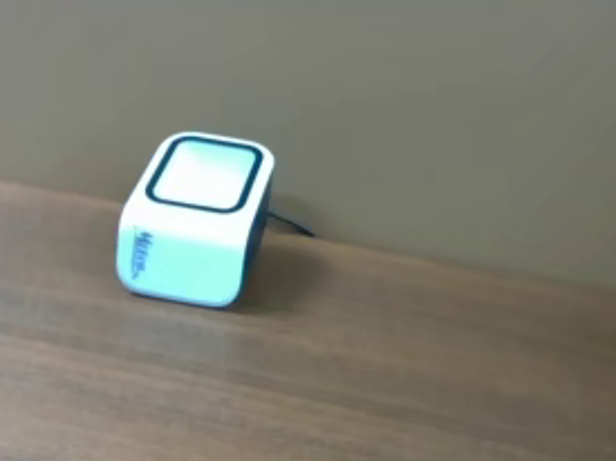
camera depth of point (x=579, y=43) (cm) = 54.9
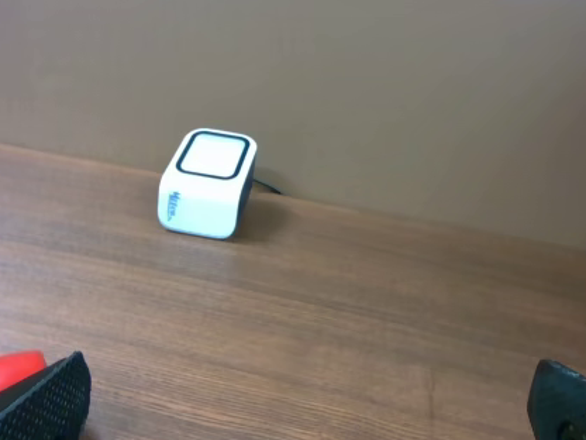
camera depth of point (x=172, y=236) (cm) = 51.3
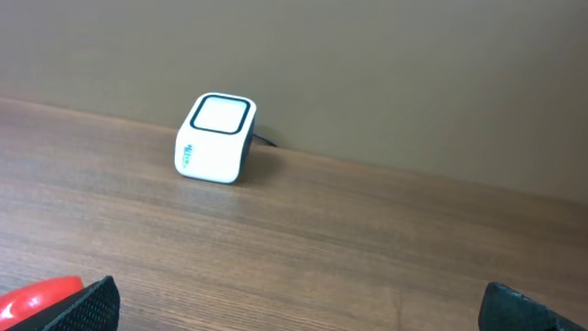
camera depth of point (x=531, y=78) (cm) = 54.2
